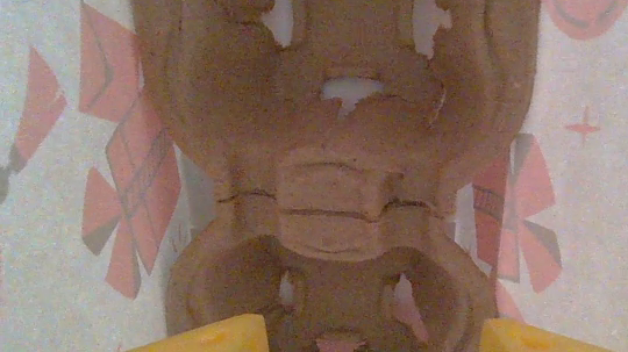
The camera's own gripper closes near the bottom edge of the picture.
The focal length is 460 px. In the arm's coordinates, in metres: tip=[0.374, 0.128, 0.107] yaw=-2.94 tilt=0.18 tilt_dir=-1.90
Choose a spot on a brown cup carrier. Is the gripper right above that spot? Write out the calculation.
Brown cup carrier: pixel (334, 202)
Going straight down, the gripper lands at: (361, 240)
Gap right in the image: about -0.008 m
Gap up in the image: about 0.013 m
Image right, in the arm's axes = (cos(yaw), sin(yaw)) = (cos(-2.94), sin(-2.94)) = (-0.980, -0.200)
Image up, in the arm's axes = (-sin(yaw), cos(yaw)) = (0.200, -0.980)
Move = gap right * image right + gap up * image up = -0.008 * (-0.980, -0.200) + 0.013 * (0.200, -0.980) = (0.010, -0.011) m
New position = tip + move = (0.374, 0.128) + (0.010, -0.011) = (0.384, 0.117) m
Distance to move = sqrt(0.010^2 + (-0.011)^2) = 0.015 m
Lined up (within 0.02 m)? 0.015 < 0.02, so yes
